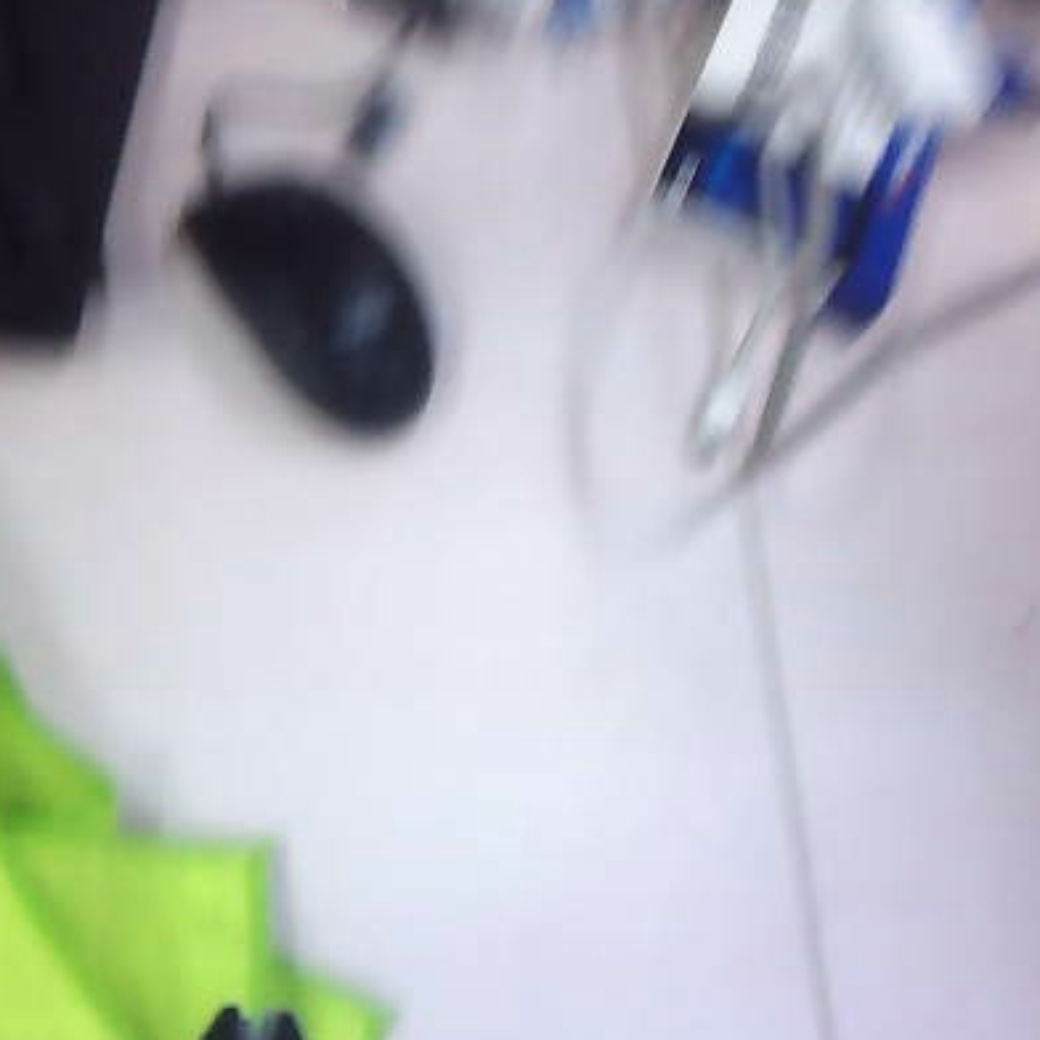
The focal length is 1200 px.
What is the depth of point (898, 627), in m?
0.412
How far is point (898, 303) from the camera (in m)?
0.468
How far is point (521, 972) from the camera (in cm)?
34.8
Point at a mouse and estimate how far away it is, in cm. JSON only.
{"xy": [330, 303], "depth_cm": 38.9}
